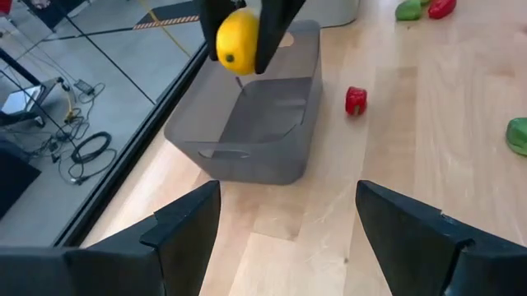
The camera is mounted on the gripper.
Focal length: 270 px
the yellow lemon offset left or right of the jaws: left: 35 millimeters
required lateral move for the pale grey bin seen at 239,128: left
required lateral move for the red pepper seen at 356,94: right
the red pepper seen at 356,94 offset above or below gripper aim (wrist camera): up: 12 millimeters
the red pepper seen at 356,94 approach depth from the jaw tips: 210 millimeters
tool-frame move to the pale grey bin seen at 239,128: left: 47 millimeters, down: 40 millimeters and forward: 254 millimeters
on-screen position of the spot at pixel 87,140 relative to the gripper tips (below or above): above
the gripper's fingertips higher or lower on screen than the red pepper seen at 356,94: lower
